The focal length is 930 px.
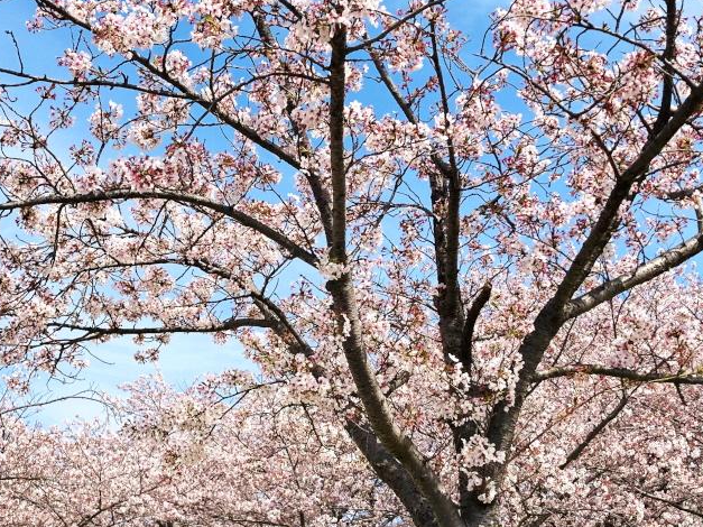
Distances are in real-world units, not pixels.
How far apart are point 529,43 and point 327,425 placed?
310cm

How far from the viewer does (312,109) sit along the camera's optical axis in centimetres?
626

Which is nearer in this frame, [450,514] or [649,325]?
[450,514]

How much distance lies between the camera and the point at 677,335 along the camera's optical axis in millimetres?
7363

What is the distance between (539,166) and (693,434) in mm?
8527

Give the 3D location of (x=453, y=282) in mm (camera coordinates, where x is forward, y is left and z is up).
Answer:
(6365, -687, -131)

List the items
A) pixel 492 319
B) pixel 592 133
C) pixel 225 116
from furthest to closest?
pixel 492 319 > pixel 592 133 > pixel 225 116

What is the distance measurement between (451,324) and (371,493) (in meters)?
16.8

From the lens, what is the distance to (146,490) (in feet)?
73.6

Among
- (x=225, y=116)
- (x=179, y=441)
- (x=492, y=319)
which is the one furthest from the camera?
(x=492, y=319)

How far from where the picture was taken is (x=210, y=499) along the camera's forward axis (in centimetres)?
2395

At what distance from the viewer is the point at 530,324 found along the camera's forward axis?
798 cm

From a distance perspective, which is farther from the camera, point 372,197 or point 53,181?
point 372,197

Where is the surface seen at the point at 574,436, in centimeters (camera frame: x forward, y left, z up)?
(1666, -396, -310)

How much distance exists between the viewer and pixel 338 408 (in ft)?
19.7

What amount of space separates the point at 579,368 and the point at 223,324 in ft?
8.12

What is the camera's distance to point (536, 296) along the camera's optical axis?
8945 mm

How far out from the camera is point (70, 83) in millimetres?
4598

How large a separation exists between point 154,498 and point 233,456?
253cm

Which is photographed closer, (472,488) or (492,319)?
(472,488)

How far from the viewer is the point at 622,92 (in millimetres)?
6272

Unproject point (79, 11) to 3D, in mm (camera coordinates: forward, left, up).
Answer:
(4954, 1447, 1329)

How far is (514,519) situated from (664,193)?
9639mm
